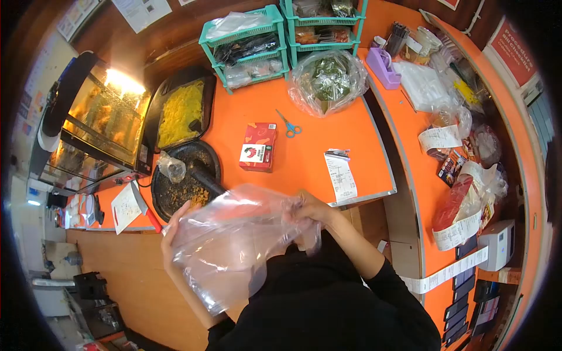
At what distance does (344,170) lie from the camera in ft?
2.032

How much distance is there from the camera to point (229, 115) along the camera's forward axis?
2.487ft

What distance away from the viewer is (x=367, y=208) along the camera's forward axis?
1394 millimetres

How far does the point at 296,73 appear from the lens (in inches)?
24.65

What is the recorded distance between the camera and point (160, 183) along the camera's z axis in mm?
635

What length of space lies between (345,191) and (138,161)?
2.898 feet

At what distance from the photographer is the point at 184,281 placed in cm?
31.3

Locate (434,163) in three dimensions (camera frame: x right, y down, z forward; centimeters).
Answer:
(56.3, -6.9, 49.6)

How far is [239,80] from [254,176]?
1.356 ft

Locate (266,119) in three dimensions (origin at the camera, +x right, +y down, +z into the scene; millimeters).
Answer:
(-74, -253, 700)

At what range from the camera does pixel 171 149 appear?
0.661 meters

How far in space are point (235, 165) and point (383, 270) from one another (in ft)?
1.987

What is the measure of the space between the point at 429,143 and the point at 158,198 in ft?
3.537

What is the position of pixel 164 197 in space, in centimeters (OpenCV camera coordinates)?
(-49.4, 6.7, 62.4)

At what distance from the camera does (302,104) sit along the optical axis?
25.51 inches

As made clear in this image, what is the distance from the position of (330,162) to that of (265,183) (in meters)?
0.250

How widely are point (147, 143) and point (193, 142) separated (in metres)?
0.282

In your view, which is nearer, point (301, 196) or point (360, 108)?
point (301, 196)

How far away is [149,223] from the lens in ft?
2.045
